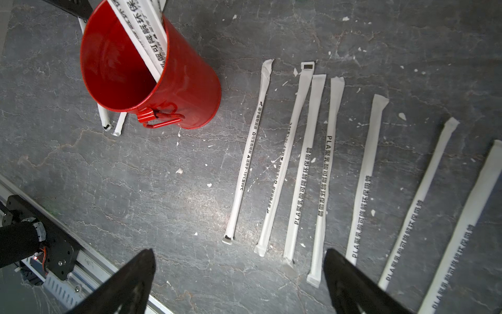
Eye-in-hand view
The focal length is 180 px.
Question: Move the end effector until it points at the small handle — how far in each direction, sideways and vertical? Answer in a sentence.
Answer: Slide 0.067 m left and 0.043 m up.

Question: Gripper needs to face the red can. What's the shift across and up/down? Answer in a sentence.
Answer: Jog 0.061 m left and 0.057 m up.

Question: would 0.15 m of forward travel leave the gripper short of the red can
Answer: no

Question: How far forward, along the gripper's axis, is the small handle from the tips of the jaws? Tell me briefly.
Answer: 0.109 m forward.

